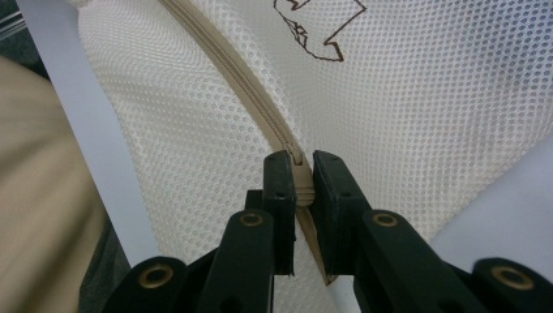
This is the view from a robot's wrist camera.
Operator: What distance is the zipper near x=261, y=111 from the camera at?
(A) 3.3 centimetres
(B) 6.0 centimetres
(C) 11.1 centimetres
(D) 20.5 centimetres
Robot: (C)
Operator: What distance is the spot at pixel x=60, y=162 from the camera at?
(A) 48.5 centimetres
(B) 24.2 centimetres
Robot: (B)
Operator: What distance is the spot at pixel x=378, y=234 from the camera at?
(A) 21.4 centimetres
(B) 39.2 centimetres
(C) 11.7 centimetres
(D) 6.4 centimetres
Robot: (D)
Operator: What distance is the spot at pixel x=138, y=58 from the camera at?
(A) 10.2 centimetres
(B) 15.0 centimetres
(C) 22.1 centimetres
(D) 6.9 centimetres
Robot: (B)
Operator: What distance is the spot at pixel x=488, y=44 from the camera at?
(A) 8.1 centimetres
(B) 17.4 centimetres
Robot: (B)
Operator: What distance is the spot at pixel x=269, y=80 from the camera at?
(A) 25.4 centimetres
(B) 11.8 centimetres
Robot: (B)
